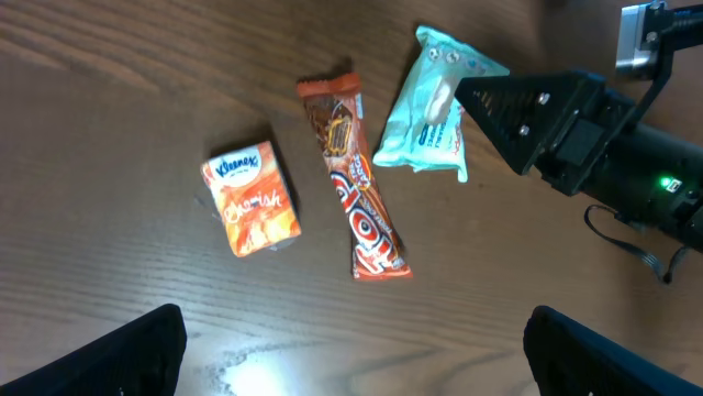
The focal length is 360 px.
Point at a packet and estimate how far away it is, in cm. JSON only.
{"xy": [423, 139], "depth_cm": 28.6}
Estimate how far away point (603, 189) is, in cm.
23.0
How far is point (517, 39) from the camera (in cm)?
34.6
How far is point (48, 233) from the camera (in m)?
0.253
